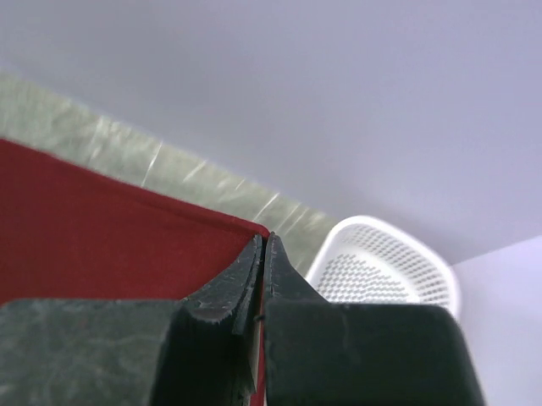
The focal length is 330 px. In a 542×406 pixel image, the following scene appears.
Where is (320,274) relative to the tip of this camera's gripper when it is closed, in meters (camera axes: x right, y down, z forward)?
(0.079, 0.108, 0.423)

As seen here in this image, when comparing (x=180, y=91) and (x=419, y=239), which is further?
(x=419, y=239)

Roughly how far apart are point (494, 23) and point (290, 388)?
0.334 m

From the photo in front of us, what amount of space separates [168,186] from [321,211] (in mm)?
289

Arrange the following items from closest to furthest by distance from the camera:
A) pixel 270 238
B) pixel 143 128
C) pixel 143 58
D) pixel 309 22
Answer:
pixel 270 238, pixel 309 22, pixel 143 58, pixel 143 128

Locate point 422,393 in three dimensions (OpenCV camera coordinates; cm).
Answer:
(1.3, 1.7, 2.9)

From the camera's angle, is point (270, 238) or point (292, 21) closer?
point (270, 238)

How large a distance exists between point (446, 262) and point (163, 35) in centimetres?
61.0

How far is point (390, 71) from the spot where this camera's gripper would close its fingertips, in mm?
271

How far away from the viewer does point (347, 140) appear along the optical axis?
45.7 centimetres

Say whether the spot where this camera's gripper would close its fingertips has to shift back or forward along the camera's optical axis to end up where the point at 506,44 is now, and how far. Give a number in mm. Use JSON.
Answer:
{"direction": "forward", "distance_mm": 126}

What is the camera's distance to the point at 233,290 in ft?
0.278

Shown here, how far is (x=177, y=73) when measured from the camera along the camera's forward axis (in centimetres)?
46.8

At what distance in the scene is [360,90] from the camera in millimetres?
376

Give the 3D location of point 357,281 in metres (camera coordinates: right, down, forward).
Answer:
(0.144, 0.144, 0.599)

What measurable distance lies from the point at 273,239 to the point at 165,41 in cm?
38.9

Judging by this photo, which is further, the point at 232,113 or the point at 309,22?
the point at 232,113

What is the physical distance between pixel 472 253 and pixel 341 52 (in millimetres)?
438

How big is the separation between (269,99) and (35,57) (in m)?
0.438

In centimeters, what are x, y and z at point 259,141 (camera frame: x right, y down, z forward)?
(-2.9, -9.6, 53.7)

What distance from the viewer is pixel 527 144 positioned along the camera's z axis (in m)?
0.350

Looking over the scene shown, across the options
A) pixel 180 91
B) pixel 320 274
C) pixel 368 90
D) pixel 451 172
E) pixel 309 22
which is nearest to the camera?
pixel 309 22

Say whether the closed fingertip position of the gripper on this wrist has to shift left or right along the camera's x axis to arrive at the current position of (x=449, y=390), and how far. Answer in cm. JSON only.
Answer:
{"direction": "right", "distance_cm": 2.0}

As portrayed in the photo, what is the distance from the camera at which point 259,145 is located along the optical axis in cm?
54.6

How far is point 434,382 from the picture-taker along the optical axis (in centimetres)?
2.9

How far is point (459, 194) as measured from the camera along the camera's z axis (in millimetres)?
464

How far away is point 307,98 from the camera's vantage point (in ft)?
1.371
